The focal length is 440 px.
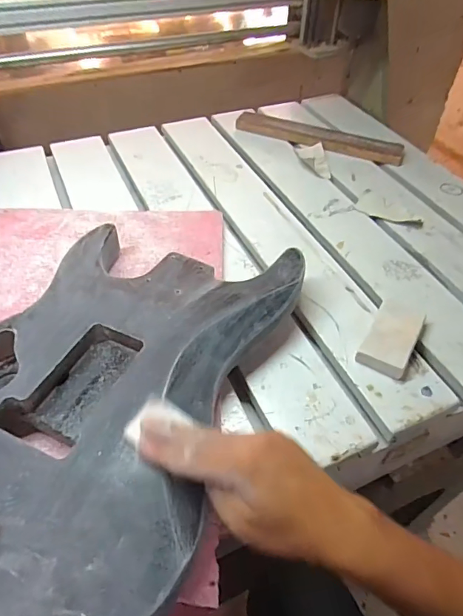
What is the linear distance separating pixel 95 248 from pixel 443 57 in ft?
4.08

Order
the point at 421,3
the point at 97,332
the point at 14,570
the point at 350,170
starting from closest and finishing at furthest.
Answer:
1. the point at 14,570
2. the point at 97,332
3. the point at 350,170
4. the point at 421,3

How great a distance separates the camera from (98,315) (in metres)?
0.45

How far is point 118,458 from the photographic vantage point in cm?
34.7

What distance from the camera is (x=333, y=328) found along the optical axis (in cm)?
51.3

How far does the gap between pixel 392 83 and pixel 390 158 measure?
27.93 inches

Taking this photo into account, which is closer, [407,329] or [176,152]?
[407,329]

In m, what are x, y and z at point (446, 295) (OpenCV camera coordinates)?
(0.268, -0.016, 0.553)

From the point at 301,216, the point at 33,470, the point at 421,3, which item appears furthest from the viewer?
the point at 421,3

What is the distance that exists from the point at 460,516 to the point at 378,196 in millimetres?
900

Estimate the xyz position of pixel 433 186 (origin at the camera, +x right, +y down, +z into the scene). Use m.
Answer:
(0.326, -0.197, 0.719)

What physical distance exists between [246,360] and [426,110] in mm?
1247

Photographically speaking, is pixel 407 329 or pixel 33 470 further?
pixel 407 329

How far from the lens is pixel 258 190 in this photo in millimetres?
699

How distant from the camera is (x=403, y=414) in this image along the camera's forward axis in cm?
43.8

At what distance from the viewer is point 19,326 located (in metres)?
0.43

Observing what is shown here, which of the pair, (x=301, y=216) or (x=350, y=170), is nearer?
(x=301, y=216)

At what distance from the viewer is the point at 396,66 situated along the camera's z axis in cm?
126.1

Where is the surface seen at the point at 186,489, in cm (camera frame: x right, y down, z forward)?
(-3.5, 13.9, 34.0)

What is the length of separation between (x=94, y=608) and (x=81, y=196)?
556mm

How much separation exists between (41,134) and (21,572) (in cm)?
84.8

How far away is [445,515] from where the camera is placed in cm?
112.9

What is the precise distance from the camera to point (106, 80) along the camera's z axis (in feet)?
2.99
